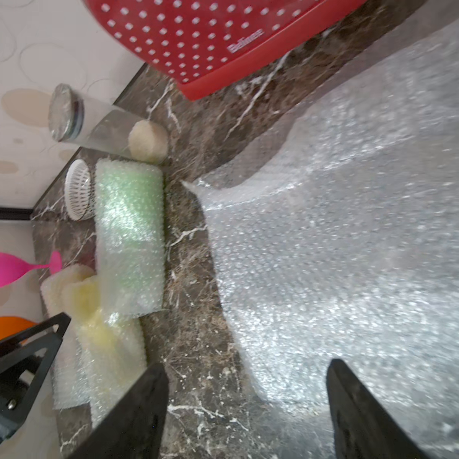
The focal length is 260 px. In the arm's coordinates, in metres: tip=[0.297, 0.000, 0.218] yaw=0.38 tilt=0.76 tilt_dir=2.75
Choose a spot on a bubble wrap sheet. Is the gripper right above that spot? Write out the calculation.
Bubble wrap sheet: pixel (414, 244)
Going straight down, the gripper lands at: (360, 288)
Offset right in the picture ≈ 0.048 m
Offset up in the picture ≈ 0.043 m
Picture right, in the arm's axes = (cos(yaw), sin(yaw)) = (cos(0.38), sin(0.38)) = (0.929, 0.371)
Picture up, in the arm's axes = (-sin(yaw), cos(yaw)) = (-0.371, 0.929)
Move = offset right × picture right + offset up × picture up = 0.048 × (0.929, 0.371) + 0.043 × (-0.371, 0.929) = (0.029, 0.058) m
Target = tip + move = (0.297, 0.000) + (0.029, 0.058) = (0.326, 0.058) m
Distance to move = √(0.029² + 0.058²) = 0.065 m
Lined up (within 0.02 m)? 0.065 ≥ 0.02, so no
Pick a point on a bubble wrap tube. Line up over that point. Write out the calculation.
Bubble wrap tube: pixel (129, 184)
Going straight down, the gripper lands at: (360, 288)
Offset right in the picture ≈ -0.301 m
Offset up in the picture ≈ 0.121 m
Picture right, in the arm's axes = (cos(yaw), sin(yaw)) = (cos(0.38), sin(0.38)) = (0.929, 0.371)
Picture up, in the arm's axes = (-sin(yaw), cos(yaw)) = (-0.371, 0.929)
Move = offset right × picture right + offset up × picture up = -0.301 × (0.929, 0.371) + 0.121 × (-0.371, 0.929) = (-0.325, 0.001) m
Target = tip + move = (0.297, 0.000) + (-0.325, 0.001) = (-0.028, 0.001) m
Distance to move = √((-0.325)² + 0.001²) = 0.325 m
Lined up before the move (within 0.02 m)? 0.325 ≥ 0.02, so no
